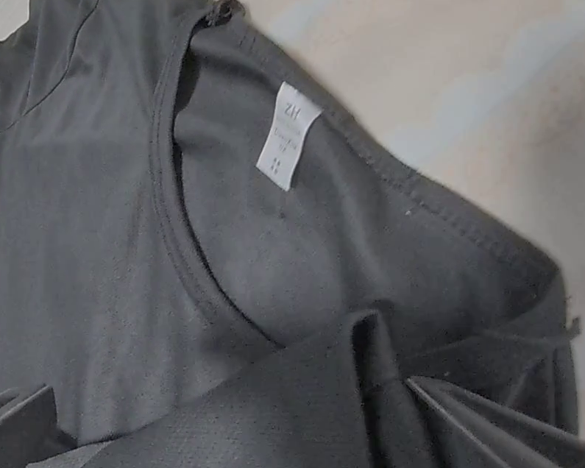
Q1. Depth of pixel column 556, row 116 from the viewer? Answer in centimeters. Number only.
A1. 10.1

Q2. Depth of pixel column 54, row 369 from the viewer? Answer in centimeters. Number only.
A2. 18.0

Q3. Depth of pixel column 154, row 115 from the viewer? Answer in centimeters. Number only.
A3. 16.1

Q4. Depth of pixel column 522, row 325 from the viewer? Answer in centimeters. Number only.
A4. 9.6

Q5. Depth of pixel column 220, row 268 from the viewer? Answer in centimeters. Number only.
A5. 14.1

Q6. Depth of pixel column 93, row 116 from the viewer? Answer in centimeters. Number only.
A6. 19.5

